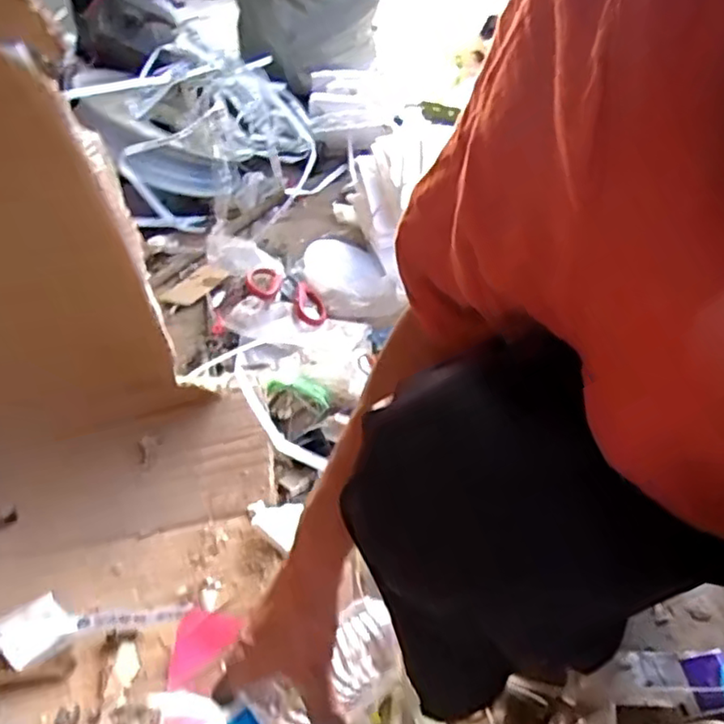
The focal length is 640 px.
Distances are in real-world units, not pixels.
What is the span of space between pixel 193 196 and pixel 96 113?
0.644 feet

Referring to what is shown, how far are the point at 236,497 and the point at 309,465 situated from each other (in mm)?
83

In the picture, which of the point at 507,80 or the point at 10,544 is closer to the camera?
the point at 507,80

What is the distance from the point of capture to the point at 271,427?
0.693m

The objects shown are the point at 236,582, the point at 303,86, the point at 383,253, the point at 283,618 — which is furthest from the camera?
the point at 303,86

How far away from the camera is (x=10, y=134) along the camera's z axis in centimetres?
67.3

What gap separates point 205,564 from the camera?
24.18 inches

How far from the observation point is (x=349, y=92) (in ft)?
4.207

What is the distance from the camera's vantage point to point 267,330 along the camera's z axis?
88.3cm

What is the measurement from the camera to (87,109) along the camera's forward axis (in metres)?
1.049

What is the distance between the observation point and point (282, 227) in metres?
1.112

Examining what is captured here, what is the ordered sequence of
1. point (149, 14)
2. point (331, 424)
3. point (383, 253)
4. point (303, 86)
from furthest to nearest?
point (303, 86), point (149, 14), point (383, 253), point (331, 424)

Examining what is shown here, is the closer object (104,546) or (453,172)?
(453,172)

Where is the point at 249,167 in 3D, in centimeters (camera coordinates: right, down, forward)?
(-21.1, -37.0, 120.2)

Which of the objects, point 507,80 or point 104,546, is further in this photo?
point 104,546

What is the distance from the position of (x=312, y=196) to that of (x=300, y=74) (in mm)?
430

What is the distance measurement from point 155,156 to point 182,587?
2.404 feet

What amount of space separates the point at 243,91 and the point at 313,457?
79.8cm

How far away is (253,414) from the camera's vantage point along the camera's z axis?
701 mm

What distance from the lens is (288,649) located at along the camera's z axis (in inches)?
17.09

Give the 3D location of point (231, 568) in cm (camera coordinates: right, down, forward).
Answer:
(-11.4, 18.1, 60.4)

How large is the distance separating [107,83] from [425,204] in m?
0.991

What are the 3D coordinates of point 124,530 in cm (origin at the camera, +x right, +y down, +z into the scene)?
(-22.2, 15.5, 64.7)
